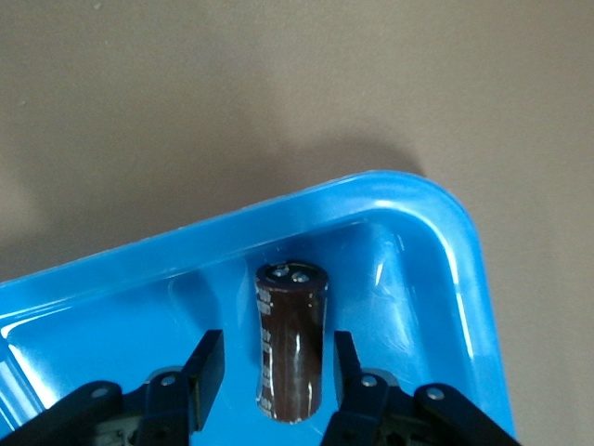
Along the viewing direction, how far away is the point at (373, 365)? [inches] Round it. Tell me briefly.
About 7 inches.

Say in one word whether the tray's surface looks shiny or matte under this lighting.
Shiny

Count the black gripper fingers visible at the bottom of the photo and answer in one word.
Two

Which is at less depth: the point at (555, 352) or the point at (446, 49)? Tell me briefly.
the point at (446, 49)

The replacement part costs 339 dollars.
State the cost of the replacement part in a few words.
339 dollars

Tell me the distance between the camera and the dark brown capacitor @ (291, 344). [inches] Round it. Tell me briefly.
That's 5 inches.

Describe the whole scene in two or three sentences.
A dark brown cylindrical capacitor with pale markings is in a glossy blue tray, between the black fingers of a gripper. The tray rests on a plain tan surface, and soft shadows fall beyond its edge.

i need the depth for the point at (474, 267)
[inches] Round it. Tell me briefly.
5 inches or so.

